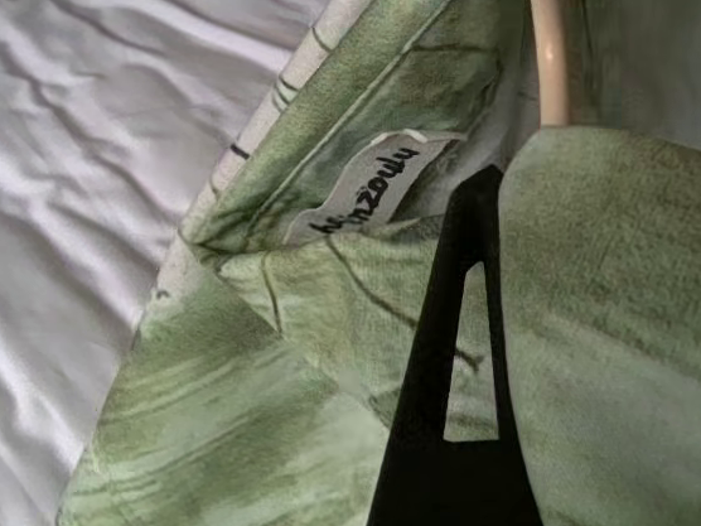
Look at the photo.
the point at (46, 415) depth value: 42.3cm
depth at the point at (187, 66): 56.7cm
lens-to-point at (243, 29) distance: 59.5cm
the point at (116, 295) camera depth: 46.8cm
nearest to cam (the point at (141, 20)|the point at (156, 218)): The point at (156, 218)
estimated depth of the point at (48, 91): 54.1cm
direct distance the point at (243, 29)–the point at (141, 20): 7.0cm
